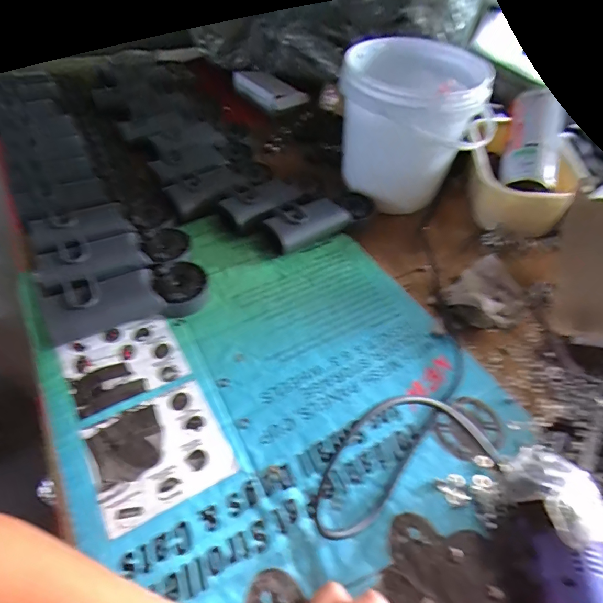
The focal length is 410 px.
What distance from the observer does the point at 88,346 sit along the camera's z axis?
0.42m

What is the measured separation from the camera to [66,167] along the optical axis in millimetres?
571

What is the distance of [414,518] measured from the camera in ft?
1.07

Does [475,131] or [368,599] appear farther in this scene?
[475,131]

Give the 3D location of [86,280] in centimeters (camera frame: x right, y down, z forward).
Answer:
(-22.7, -2.2, 43.6)

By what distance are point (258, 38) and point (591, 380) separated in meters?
0.78

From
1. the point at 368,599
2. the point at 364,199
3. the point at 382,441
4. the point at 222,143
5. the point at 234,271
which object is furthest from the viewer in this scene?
the point at 222,143

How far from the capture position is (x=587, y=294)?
18.30 inches

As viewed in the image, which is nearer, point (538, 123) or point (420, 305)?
point (420, 305)

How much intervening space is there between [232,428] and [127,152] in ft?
1.64

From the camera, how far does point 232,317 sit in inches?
17.87

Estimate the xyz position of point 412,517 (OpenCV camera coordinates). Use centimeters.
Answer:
(8.8, 17.1, 32.8)

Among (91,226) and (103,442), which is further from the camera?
(91,226)

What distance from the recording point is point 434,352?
435 mm

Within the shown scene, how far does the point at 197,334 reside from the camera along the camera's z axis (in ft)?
1.44

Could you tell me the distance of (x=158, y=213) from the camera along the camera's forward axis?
52.7cm

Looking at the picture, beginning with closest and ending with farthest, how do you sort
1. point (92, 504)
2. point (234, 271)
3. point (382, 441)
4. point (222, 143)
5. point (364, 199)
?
point (92, 504), point (382, 441), point (234, 271), point (364, 199), point (222, 143)

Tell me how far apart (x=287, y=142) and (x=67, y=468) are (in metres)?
0.58

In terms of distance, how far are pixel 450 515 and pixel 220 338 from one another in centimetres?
26.4

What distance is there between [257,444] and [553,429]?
0.901ft

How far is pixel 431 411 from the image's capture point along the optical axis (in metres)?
0.39

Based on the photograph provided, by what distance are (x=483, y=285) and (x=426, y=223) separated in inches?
5.22

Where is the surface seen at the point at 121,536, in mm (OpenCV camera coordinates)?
(-134, 175, 308)
